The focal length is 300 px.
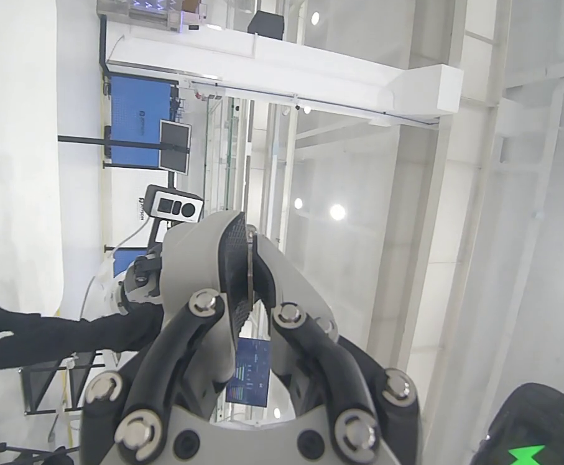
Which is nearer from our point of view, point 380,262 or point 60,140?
point 60,140

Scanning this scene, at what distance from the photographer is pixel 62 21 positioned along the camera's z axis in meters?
2.255

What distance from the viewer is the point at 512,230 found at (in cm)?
438.4

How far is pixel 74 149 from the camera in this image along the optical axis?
284.3 centimetres

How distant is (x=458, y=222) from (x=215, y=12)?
4.749 m

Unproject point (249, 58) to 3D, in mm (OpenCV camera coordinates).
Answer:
(-432, -2319, 3884)

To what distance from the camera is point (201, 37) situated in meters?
3.669

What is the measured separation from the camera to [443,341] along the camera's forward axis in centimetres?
496.3

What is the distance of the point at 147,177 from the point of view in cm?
394.9

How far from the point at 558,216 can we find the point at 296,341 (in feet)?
16.997

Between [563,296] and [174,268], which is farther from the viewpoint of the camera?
[563,296]

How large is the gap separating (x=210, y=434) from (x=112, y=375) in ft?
0.101

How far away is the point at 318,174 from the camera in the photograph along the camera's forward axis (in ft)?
16.807

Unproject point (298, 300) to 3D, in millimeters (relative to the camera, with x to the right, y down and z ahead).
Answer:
(5, 22, 99)

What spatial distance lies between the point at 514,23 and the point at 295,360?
19.704 ft

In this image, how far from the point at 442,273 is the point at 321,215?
2015 millimetres

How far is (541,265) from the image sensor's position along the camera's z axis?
4037 millimetres

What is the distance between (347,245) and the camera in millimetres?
4949

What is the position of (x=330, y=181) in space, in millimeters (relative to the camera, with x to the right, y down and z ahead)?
(798, -838, 5032)

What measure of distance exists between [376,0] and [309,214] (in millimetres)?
3364

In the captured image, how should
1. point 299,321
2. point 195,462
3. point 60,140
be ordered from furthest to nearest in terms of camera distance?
point 60,140
point 299,321
point 195,462

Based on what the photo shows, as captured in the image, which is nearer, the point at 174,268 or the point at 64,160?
the point at 174,268

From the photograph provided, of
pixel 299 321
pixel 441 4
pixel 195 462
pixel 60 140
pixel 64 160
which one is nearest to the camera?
pixel 195 462
